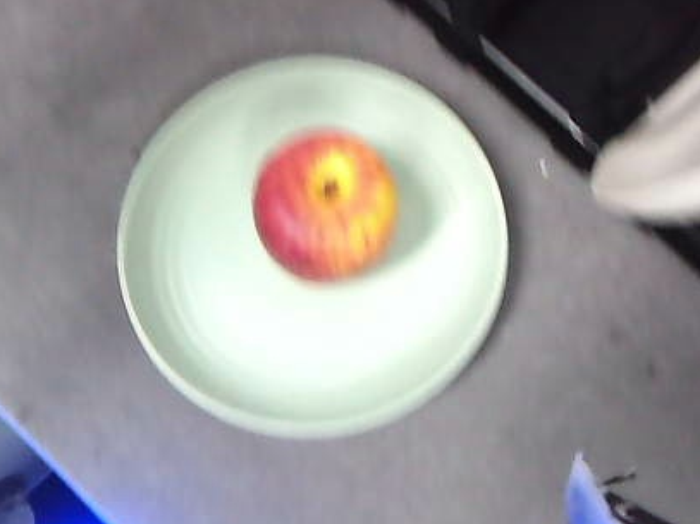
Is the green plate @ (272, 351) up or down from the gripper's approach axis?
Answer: down
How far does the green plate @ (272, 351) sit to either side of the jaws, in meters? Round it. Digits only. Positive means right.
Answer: -0.02
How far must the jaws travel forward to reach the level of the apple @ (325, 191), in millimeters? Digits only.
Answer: 246
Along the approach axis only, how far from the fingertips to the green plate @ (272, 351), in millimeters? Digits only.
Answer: 268
